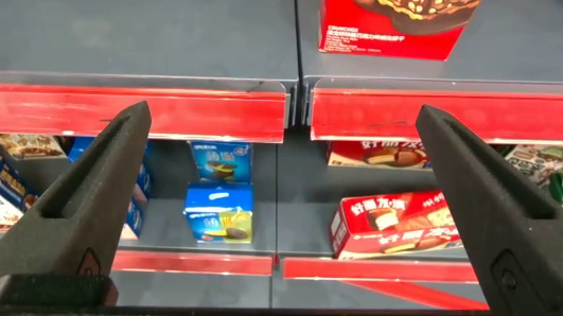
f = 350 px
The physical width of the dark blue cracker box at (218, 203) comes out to nine centimetres.
